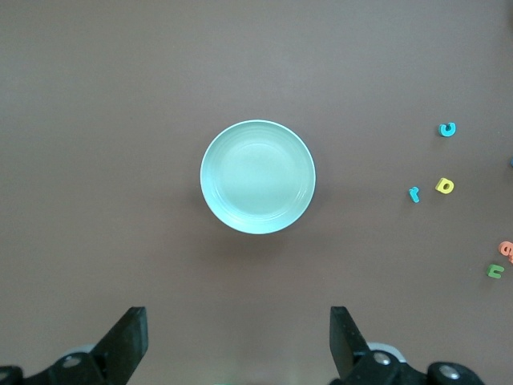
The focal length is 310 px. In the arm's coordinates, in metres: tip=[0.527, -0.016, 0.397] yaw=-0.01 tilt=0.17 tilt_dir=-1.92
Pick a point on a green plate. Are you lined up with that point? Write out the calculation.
Green plate: pixel (256, 176)
Going straight down, the gripper lands at: (265, 174)
Offset right in the image ≈ -0.016 m
Offset up in the image ≈ -0.002 m
Image right, in the arm's axes = (cos(yaw), sin(yaw)) = (cos(-0.01), sin(-0.01)) = (1.000, -0.010)
Image up, in the arm's axes = (-sin(yaw), cos(yaw)) = (0.010, 1.000)
Move = offset right * image right + offset up * image up = -0.016 * (1.000, -0.010) + (-0.002) * (0.010, 1.000) = (-0.016, -0.002) m
Target = tip + move = (0.527, -0.016) + (-0.016, -0.002) = (0.511, -0.018) m
Distance to move = sqrt((-0.016)^2 + (-0.002)^2) = 0.016 m
Lined up (within 0.02 m)? 0.016 < 0.02, so yes
